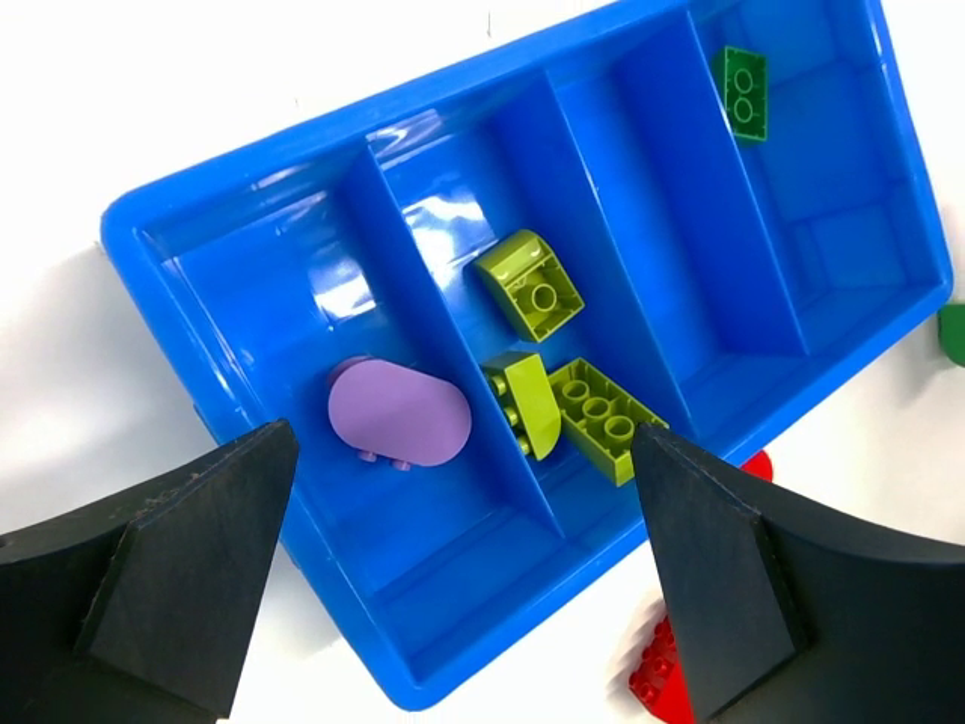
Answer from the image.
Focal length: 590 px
Nudge the green brick at (739, 68) a little leftward in the picture: are the green lego at (523, 275) and the green brick at (739, 68) then closer together or further apart?
Closer together.
If the green lego at (523, 275) should be pushed away from the green brick at (739, 68), do the fingers go on its left or right side in the camera image?
Right.
